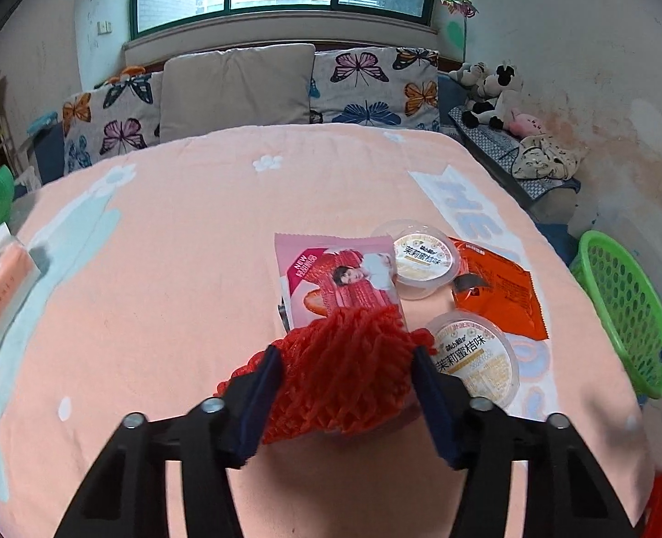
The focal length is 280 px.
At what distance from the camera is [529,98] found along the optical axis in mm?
864

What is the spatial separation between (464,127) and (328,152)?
105.6 centimetres

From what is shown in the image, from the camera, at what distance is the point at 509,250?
0.259 m

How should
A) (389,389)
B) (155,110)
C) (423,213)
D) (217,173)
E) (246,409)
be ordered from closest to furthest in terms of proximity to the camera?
1. (246,409)
2. (389,389)
3. (423,213)
4. (217,173)
5. (155,110)

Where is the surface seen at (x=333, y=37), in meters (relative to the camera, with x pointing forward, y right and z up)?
(1.323, -0.003, 1.436)

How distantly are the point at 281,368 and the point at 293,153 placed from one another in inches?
12.78

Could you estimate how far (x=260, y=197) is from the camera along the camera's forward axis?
29.0 cm

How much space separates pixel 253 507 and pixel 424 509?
3.74 inches

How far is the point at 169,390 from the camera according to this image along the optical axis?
0.491 feet

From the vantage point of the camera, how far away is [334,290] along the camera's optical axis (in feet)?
0.493

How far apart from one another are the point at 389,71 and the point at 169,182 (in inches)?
38.01

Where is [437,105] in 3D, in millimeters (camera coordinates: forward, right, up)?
(1014, 449, 713)

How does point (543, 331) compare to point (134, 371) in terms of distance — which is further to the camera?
point (543, 331)

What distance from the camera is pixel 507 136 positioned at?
907mm

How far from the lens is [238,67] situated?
0.785 metres

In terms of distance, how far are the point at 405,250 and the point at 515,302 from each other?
0.100m

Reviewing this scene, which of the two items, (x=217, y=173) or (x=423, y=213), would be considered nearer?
(x=423, y=213)

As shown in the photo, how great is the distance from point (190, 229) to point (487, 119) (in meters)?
1.236

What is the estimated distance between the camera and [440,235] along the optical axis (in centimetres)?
21.0

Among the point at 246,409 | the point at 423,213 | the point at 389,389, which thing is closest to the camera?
the point at 246,409

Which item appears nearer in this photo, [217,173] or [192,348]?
[192,348]

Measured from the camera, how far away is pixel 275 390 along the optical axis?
0.100m

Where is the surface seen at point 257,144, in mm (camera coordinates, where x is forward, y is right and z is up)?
(383, -110, 186)
